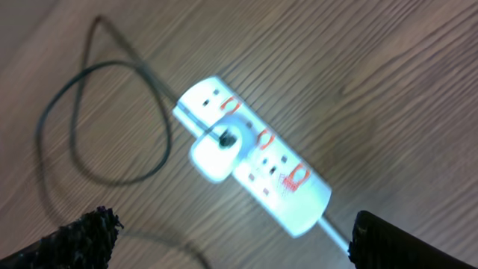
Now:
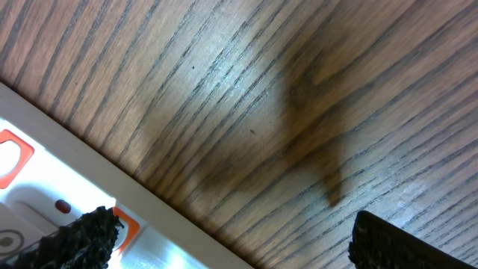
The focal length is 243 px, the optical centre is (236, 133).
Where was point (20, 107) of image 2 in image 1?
[232, 89]
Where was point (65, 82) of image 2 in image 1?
[249, 83]
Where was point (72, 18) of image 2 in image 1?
[259, 62]
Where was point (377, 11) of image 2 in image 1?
[363, 71]
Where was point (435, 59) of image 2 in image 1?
[382, 87]
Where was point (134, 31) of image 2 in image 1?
[281, 69]
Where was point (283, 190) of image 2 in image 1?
[329, 132]
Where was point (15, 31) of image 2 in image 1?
[236, 65]
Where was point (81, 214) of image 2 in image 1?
[254, 127]
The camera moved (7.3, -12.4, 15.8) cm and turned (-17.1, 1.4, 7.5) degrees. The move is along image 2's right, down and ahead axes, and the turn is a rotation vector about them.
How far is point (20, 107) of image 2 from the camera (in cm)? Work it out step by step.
Match in image 1: (232, 89)
Lens distortion: small
Corrected for the turn = (232, 89) rotated by (17.1, -1.4, -7.5) degrees = (214, 9)
Disparity in x = 214 - 20 = 194 px
Pixels from centre = 214 - 236 = -22 px
Depth = (focal length * move right - pixels from centre * move ahead) / disparity = (243 * 7.3 - (-22) * 15.8) / 194 = (1773.9 - (-347.6)) / 194 = 2121.5 / 194 = 10.9 cm
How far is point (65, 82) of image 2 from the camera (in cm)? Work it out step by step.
Match in image 1: (249, 83)
Lens distortion: small
Corrected for the turn = (249, 83) rotated by (17.1, -1.4, -7.5) degrees = (232, -1)
Disparity in x = 232 - 65 = 167 px
Pixels from centre = 232 - 236 = -4 px
Depth = (focal length * move right - pixels from centre * move ahead) / disparity = (243 * 7.3 - (-4) * 15.8) / 167 = (1773.9 - (-63.2)) / 167 = 1837.1 / 167 = 11.0 cm
